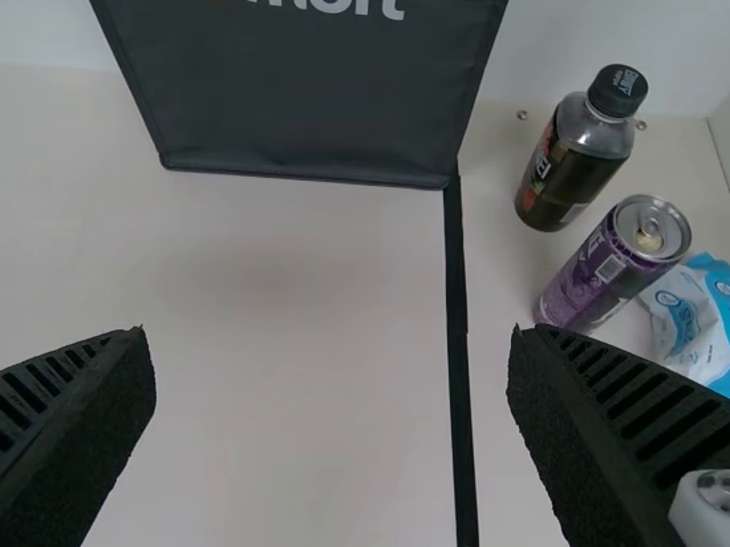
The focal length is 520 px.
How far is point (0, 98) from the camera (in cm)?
55.0
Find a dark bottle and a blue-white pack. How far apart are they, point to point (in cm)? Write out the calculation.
Dark bottle: at (578, 156), depth ≈ 43.0 cm
Blue-white pack: at (712, 327), depth ≈ 42.2 cm
Difference across the image ≈ 17.8 cm
Depth difference = 43.0 − 42.2 = 0.8 cm
Straight-line distance = √(difference across the image² + depth difference²) = √(17.8² + 0.8²) = 17.8 cm
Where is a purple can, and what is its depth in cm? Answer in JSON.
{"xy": [608, 266], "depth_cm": 36.7}
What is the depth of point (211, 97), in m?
0.446
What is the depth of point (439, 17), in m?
0.374
